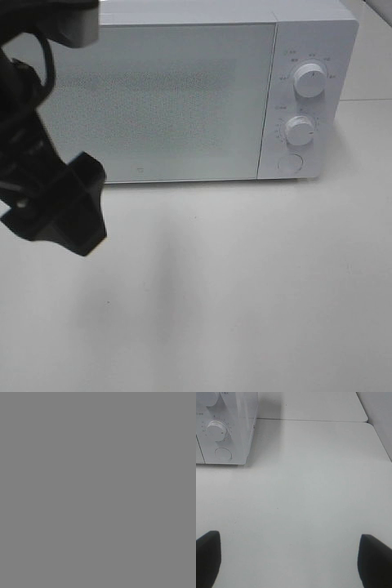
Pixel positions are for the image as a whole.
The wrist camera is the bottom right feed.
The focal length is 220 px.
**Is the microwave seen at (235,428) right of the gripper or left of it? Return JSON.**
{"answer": "left"}

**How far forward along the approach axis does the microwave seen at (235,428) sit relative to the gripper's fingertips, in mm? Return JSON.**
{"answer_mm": 364}

